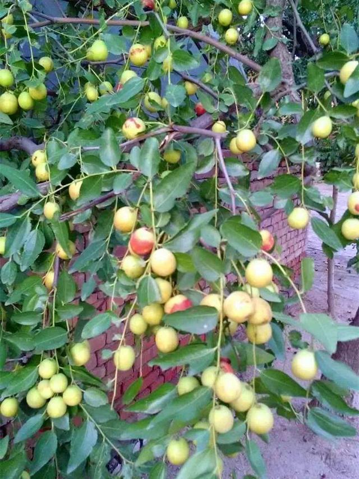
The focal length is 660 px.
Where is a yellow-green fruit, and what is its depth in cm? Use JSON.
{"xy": [259, 419], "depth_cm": 63.3}
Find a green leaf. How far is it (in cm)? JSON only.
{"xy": [183, 356], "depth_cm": 62.2}
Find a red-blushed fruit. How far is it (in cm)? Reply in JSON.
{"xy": [238, 306], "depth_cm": 59.4}
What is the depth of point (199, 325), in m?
0.60
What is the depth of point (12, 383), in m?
0.80
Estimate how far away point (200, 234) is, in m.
0.65
